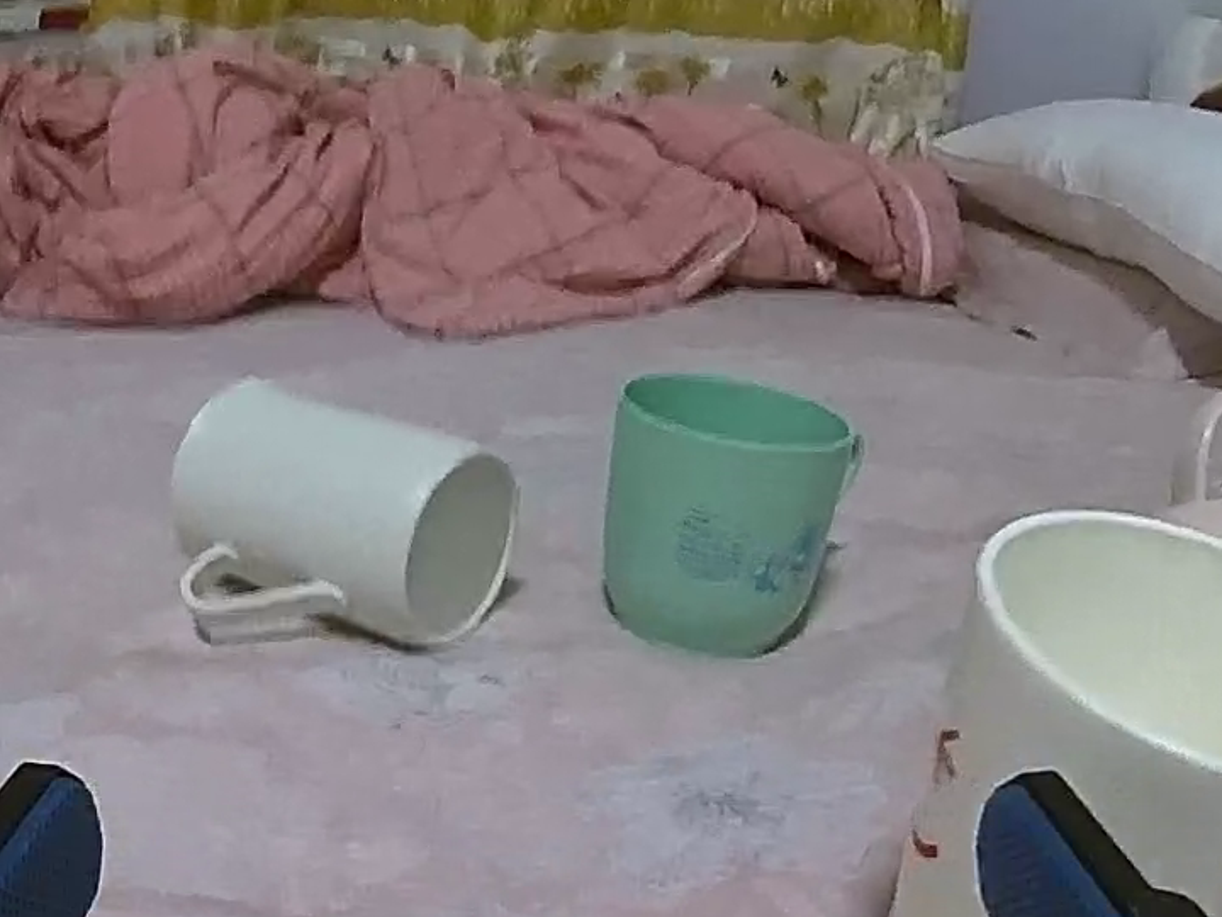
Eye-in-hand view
Looking at this image, is the plain white mug at [370, 522] narrow enough for a gripper whose fingers open to 0.04 meters? -> No.
The green mug at [728, 476] is fixed in place; which horizontal direction should the plain white mug at [370, 522] be shifted to reach it? -> Right.
